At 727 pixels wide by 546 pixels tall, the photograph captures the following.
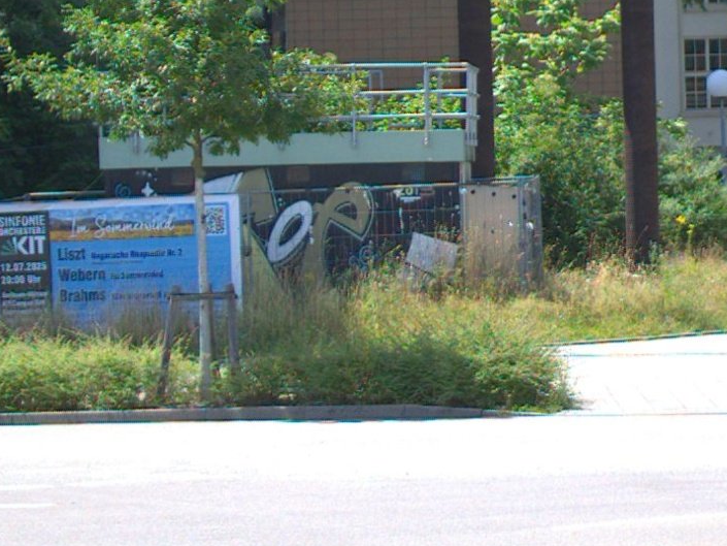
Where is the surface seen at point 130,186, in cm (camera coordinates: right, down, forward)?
(-356, -132, 5428)

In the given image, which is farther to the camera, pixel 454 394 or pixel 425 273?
pixel 425 273

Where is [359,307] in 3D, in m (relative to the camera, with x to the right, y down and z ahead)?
(-0.05, 0.42, 43.38)

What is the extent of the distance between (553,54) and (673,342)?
1999cm

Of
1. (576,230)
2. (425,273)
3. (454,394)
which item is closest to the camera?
(454,394)

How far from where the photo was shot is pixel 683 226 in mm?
51830

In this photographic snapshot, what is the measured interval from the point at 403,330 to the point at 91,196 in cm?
502

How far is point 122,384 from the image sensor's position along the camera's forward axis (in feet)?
117

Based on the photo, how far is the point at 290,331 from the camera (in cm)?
4290

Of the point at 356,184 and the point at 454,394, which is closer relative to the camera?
the point at 454,394

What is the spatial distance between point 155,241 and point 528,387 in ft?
38.3

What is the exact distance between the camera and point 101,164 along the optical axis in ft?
174

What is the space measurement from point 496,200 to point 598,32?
17003 mm

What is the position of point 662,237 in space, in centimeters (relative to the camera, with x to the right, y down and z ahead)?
(439, -52, 5182)

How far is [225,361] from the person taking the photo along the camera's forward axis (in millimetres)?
35903

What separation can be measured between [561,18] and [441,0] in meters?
2.50

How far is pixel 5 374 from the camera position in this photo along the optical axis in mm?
35593

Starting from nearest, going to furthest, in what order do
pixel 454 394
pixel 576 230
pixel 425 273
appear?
pixel 454 394 → pixel 425 273 → pixel 576 230

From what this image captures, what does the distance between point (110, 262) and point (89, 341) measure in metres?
8.94

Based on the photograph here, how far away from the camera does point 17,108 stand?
53.5m

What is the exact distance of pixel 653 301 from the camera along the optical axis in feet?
146

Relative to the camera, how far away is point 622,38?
62.3 meters

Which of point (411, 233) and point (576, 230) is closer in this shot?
point (411, 233)
